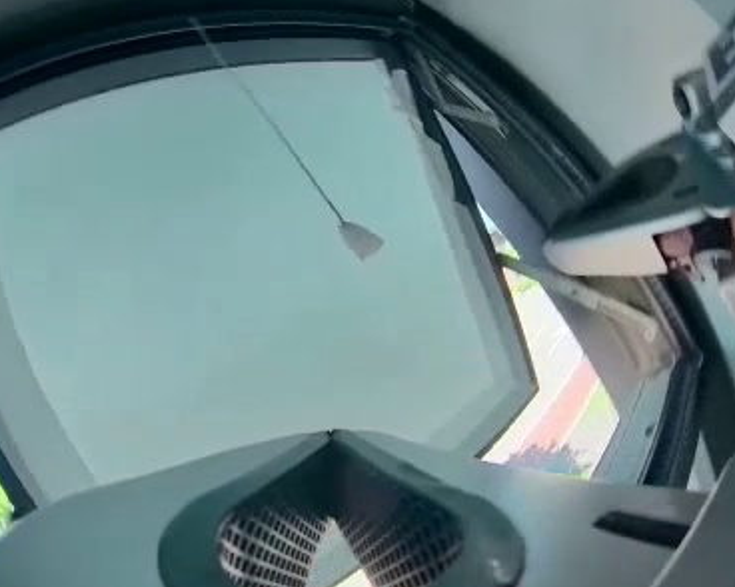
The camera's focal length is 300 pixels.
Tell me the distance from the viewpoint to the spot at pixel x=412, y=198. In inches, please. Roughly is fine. roughly 21 inches
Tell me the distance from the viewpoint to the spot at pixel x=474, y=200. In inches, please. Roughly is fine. roughly 21 inches
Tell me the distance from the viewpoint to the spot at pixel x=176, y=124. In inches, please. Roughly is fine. roughly 13 inches
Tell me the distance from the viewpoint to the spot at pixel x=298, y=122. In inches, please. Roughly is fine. roughly 17 inches
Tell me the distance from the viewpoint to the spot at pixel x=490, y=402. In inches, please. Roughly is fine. roughly 23 inches
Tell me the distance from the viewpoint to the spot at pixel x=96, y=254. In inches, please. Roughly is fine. roughly 11 inches
